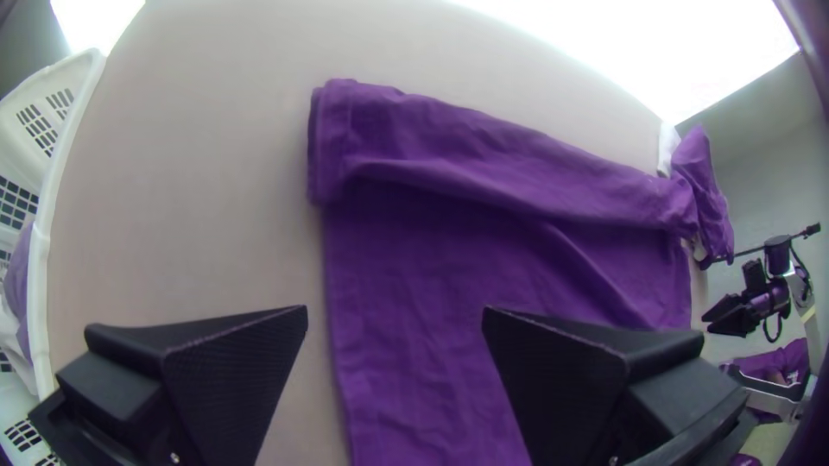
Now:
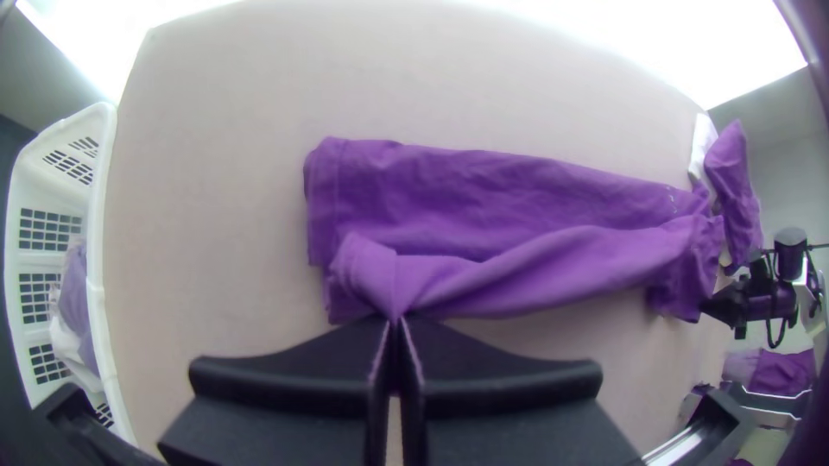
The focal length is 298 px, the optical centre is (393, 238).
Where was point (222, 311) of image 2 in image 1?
[185, 264]
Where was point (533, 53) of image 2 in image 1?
[516, 51]
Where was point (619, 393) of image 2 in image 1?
hidden
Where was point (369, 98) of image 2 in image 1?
[371, 62]
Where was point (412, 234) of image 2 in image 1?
[426, 168]
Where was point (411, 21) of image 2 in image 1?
[409, 11]
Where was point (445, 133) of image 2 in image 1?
[444, 100]
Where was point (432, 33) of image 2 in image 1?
[428, 22]
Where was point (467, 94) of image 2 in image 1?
[462, 73]
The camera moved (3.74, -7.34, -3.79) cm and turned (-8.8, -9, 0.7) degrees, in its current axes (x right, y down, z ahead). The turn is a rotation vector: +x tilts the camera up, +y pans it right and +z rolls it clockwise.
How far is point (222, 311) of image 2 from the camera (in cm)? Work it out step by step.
In image 1: (185, 264)
Lens distortion: too large to triangulate
Estimated depth ≈ 22.9 cm
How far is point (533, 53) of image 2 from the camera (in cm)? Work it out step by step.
In image 1: (516, 51)
Lens distortion: too large to triangulate
Estimated depth ≈ 29.7 cm
